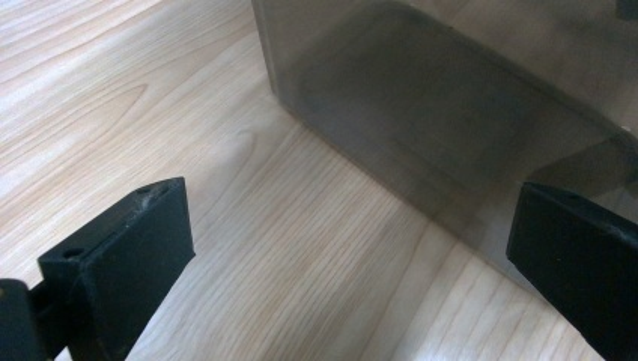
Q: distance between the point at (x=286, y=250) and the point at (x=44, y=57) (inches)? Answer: approx 6.9 inches
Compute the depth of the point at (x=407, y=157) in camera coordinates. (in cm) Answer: Estimated at 12.6 centimetres.
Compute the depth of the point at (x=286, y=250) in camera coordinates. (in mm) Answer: Depth: 142 millimetres.
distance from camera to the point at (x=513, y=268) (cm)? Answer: Around 13.3 centimetres.
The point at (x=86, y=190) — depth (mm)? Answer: The point at (x=86, y=190) sits about 147 millimetres away.
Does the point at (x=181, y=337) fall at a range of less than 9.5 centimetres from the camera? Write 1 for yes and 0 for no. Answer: 0
